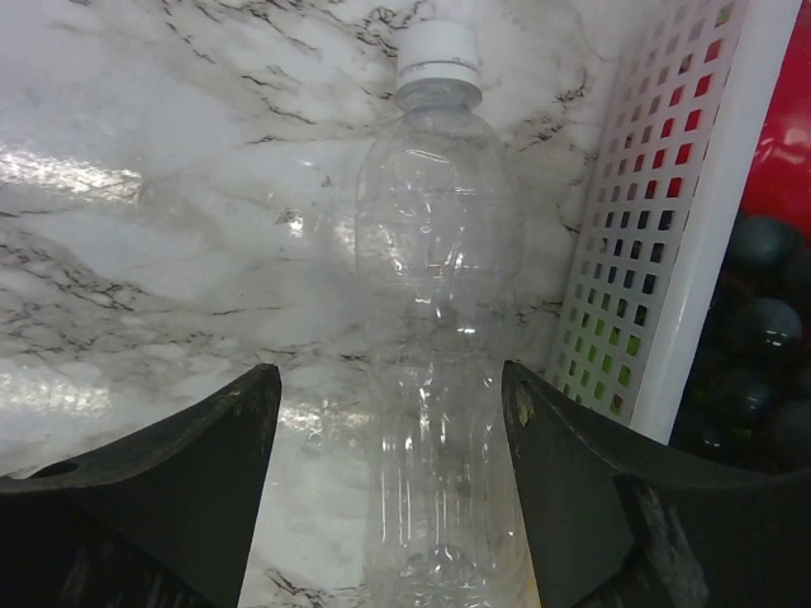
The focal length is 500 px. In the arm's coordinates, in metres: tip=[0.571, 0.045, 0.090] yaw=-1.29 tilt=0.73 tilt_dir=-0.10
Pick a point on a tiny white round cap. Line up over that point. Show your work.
Tiny white round cap: pixel (437, 50)
Going straight down, the gripper lands at: (344, 323)
Error right in the image ~ 0.030 m
Error up in the image ~ 0.102 m
Image right, in the arm's axes = (cos(yaw), sin(yaw)) = (cos(-1.29), sin(-1.29)) = (0.277, -0.961)
Image up, in the arm's axes = (-sin(yaw), cos(yaw)) = (0.961, 0.277)
Move = error right * image right + error up * image up = 0.030 * (0.277, -0.961) + 0.102 * (0.961, 0.277) = (0.106, -0.001) m
Goal = tip + move = (0.571, 0.045) + (0.106, -0.001) = (0.677, 0.044) m
Distance to move = sqrt(0.106**2 + (-0.001)**2) = 0.106 m
Lined up before the move (within 0.02 m)? 0.106 >= 0.02, so no
